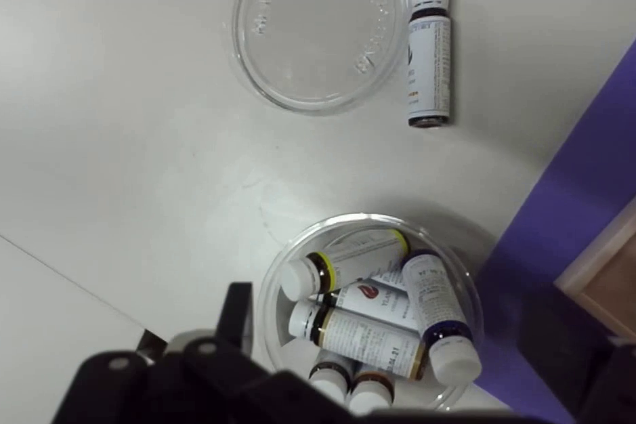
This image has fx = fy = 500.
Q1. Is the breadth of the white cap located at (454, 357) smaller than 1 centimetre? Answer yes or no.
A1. No.

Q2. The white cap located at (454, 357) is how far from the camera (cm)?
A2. It's roughly 23.1 centimetres from the lens.

